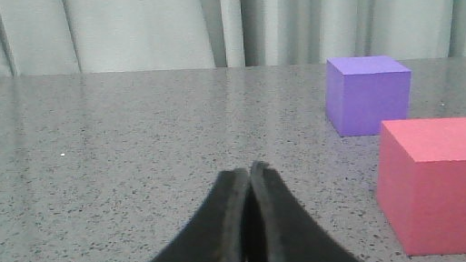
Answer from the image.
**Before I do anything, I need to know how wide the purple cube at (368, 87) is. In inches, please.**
3.1 in

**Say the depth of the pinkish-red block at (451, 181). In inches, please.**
9.3 in

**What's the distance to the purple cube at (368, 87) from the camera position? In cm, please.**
39.3 cm

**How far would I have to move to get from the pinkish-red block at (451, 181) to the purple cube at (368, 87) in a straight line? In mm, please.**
166 mm

